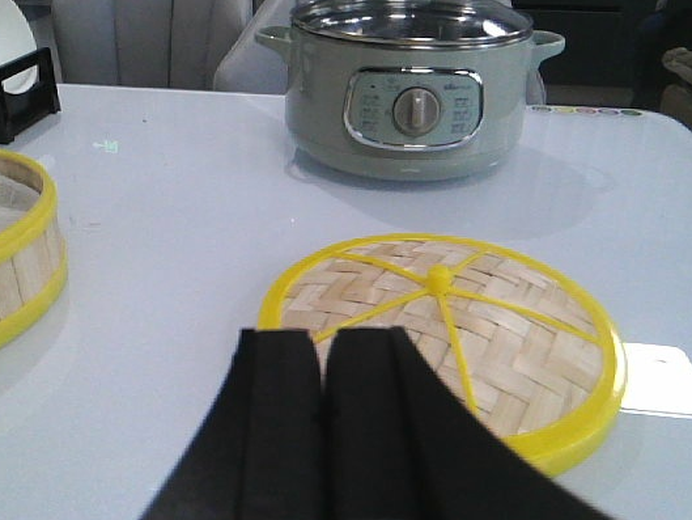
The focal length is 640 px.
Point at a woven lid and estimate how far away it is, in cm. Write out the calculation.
Location: (510, 334)
Edge pixels: (311, 255), (619, 404)
Size in pixels = √((619 - 311)² + (404 - 255)²) = 342 px
True size ≈ 21.3 cm
Distance = focal length · true size / size in pixels = 640 · 21.3 / 342 = 39.9 cm
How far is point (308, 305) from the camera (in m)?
0.40
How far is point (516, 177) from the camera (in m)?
0.65
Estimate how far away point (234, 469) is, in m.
0.08
